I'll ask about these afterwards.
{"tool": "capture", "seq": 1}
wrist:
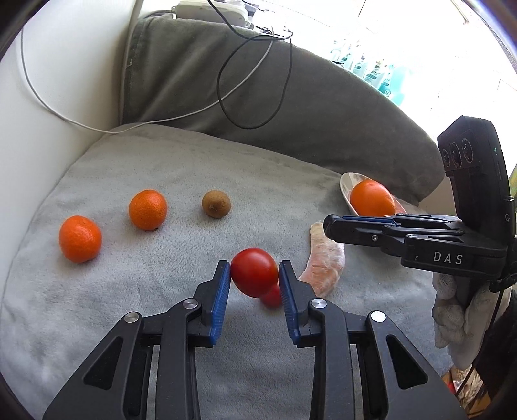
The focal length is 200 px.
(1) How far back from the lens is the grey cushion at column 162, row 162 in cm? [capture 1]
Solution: 22.8
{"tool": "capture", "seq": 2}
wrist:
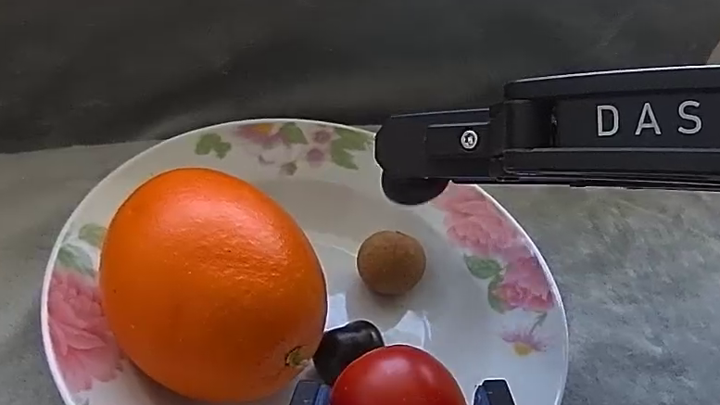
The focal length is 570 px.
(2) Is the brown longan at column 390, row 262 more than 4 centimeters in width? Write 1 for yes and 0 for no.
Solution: 0
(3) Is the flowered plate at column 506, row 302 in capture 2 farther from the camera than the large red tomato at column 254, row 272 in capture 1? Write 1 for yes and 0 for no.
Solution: 1
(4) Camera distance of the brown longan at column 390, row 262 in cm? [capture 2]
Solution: 21.3
